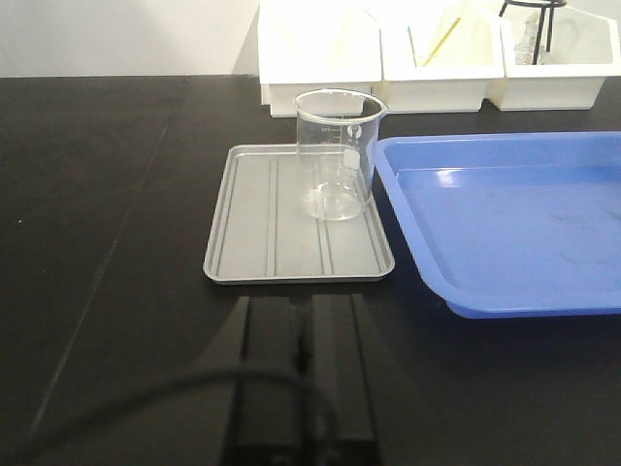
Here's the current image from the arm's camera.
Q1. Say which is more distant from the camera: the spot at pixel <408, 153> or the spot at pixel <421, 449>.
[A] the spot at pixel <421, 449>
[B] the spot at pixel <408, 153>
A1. B

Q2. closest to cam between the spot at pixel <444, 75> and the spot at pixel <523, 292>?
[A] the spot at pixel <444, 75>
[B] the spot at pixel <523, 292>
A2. B

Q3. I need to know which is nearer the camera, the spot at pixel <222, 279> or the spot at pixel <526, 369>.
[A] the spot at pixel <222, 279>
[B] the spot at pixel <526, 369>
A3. B

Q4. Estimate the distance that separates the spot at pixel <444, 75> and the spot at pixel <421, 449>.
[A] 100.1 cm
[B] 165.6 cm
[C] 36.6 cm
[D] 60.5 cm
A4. D

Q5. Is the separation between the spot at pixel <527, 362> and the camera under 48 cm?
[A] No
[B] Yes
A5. B

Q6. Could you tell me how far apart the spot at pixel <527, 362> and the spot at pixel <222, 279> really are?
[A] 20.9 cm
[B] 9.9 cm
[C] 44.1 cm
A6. A

